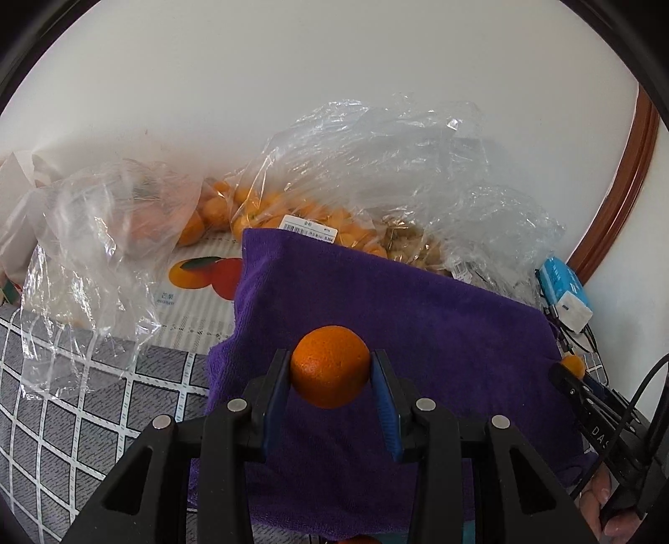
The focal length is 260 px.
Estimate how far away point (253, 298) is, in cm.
16.6
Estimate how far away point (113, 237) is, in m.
0.15
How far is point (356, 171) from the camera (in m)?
0.26
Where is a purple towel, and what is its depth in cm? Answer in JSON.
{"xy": [475, 350], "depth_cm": 22.3}
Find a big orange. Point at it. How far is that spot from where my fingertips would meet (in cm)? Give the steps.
Where the fingertips would meet: pixel (329, 357), depth: about 13.1 cm
Big orange: pixel (330, 359), depth: about 10.1 cm
Forward = object depth - fingertip depth = 10.1 - 13.1 = -3.0 cm
Right of the fingertips: about 0.0 cm
Down from the fingertips: about -0.7 cm
Total distance = sqrt(forward^2 + right^2 + down^2) = sqrt((-3.0)^2 + 0.0^2 + (-0.7)^2) = 3.1 cm
